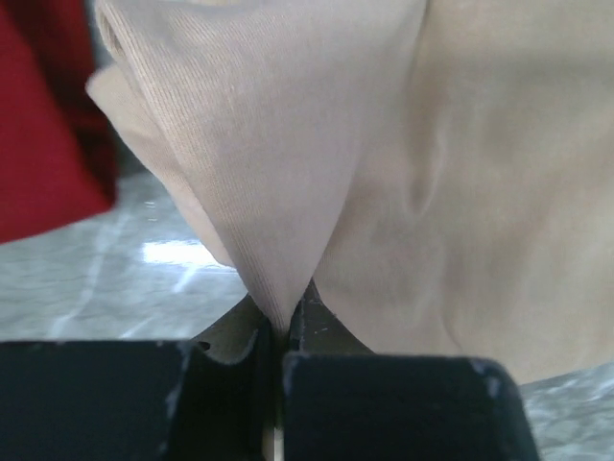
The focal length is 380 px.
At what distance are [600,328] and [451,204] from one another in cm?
11.1

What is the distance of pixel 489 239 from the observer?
186 millimetres

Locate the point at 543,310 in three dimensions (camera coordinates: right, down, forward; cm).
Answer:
(12.5, 4.1, 19.5)

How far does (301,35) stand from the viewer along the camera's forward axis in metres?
0.113

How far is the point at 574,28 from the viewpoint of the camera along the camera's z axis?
0.160 meters

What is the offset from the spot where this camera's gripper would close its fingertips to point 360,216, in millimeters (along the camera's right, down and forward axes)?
(31, -25, 26)

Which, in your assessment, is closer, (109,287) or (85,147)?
(85,147)

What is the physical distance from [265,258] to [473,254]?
0.124 m

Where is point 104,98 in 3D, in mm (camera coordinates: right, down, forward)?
(-86, -57, 158)

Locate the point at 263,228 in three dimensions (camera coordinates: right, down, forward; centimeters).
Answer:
(-1.2, -0.1, 11.1)

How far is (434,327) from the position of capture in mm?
196

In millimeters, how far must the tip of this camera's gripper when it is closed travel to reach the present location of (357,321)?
58

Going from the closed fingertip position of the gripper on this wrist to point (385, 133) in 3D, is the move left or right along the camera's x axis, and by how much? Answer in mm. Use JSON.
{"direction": "right", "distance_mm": 41}

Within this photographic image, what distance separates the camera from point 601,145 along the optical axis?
174mm

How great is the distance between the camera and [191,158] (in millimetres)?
96

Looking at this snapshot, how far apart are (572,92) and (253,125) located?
0.496 feet

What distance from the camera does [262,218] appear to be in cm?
11.1

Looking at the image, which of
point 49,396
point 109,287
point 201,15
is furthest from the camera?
point 109,287

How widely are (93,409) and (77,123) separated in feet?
0.509

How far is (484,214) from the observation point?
0.602 feet

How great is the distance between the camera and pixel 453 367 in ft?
0.106

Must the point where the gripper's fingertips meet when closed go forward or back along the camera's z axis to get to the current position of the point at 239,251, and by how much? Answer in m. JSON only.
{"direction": "back", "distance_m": 0.044}

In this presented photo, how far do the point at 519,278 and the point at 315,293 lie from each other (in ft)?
0.425

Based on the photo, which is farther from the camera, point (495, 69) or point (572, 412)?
point (572, 412)

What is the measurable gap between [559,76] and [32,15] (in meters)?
0.222

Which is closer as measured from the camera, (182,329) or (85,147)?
(85,147)

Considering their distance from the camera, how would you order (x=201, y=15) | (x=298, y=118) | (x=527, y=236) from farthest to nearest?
(x=527, y=236), (x=298, y=118), (x=201, y=15)
